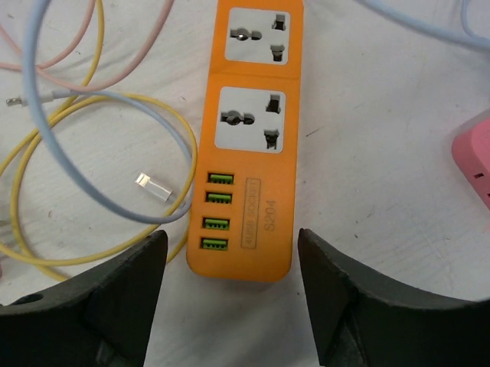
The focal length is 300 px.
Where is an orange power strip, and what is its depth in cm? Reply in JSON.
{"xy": [242, 214], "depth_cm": 14.0}
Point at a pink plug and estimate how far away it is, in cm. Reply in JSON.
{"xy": [472, 144], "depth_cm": 17.0}
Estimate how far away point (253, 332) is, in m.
0.16
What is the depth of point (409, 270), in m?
0.17
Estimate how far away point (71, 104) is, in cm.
18.2
